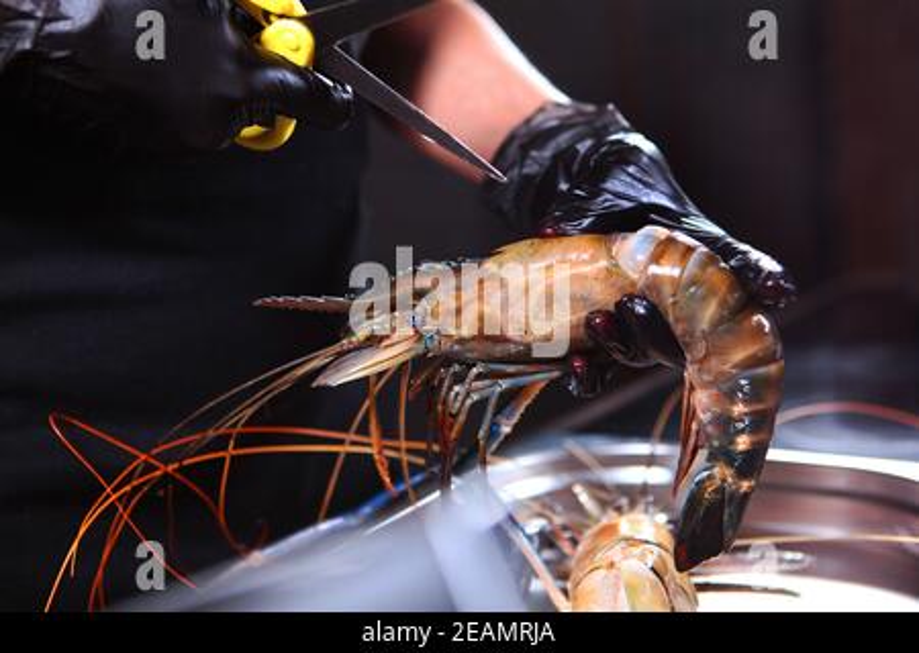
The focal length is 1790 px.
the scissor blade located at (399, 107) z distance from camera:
65 cm
